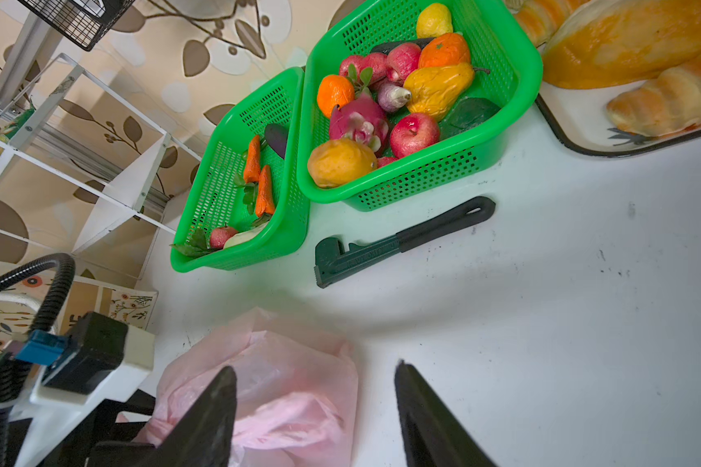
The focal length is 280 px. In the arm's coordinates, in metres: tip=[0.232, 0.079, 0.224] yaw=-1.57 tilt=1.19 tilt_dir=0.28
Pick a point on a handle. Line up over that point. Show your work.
Handle: pixel (472, 212)
Where the gripper would land: (454, 416)
Gap right in the picture ≈ 0.070 m
Gap up in the picture ≈ 0.168 m
Picture right, in the arm's axes = (cos(yaw), sin(yaw)) = (cos(-1.57), sin(-1.57)) = (0.001, -1.000)
Picture up, in the arm's axes = (-sin(yaw), cos(yaw)) = (1.000, 0.001)
Move = gap right * picture right + gap up * picture up = 0.070 * (0.001, -1.000) + 0.168 * (1.000, 0.001) = (0.168, -0.070) m
New position = tip + move = (0.232, 0.079) + (0.168, -0.070) = (0.400, 0.009) m
Length of the move = sqrt(0.168^2 + (-0.070)^2) = 0.182 m
Lined up before moving (within 0.02 m)? 0.182 >= 0.02, so no
